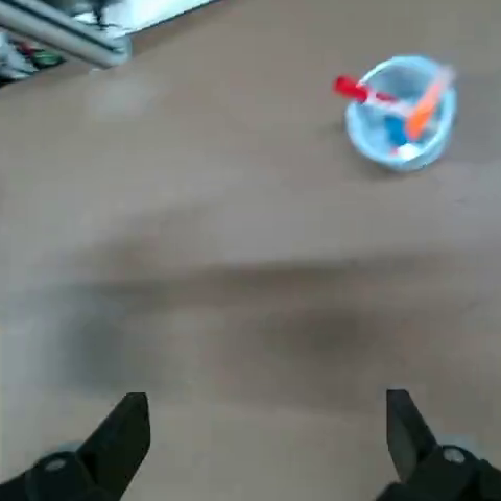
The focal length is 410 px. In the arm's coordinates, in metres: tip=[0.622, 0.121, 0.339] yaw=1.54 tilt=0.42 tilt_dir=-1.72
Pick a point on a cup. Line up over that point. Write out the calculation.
Cup: pixel (401, 111)
Going straight down, the gripper lands at: (405, 281)
Error right in the picture ≈ 0.006 m
Error up in the picture ≈ 0.170 m
Picture right, in the arm's axes = (cos(yaw), sin(yaw)) = (cos(1.54), sin(1.54)) = (0.031, 1.000)
Picture up, in the arm's axes = (-sin(yaw), cos(yaw)) = (-1.000, 0.031)
Move = error right × picture right + error up × picture up = 0.006 × (0.031, 1.000) + 0.170 × (-1.000, 0.031) = (-0.170, 0.011) m
Target = tip + move = (0.622, 0.121) + (-0.170, 0.011) = (0.452, 0.132) m
Distance to move = √((-0.170)² + 0.011²) = 0.170 m
Already lined up (within 0.02 m)? 0.170 ≥ 0.02, so no
